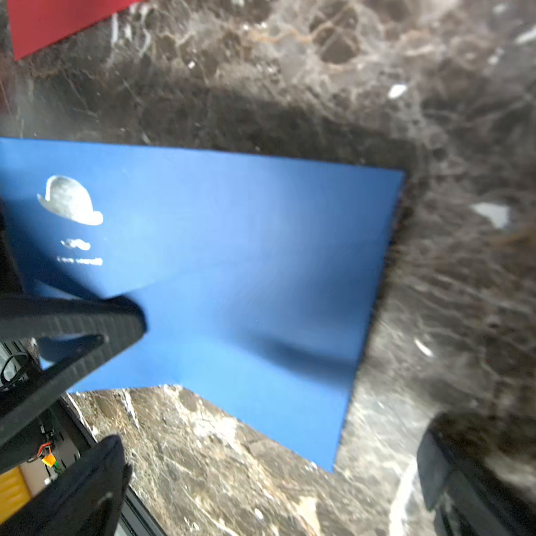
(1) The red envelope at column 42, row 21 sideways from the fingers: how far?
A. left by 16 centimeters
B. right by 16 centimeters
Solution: A
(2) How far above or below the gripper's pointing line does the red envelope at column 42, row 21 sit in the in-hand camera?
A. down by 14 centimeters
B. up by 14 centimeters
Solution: B
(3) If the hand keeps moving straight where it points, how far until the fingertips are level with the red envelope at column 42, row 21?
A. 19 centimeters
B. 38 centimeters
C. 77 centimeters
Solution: A
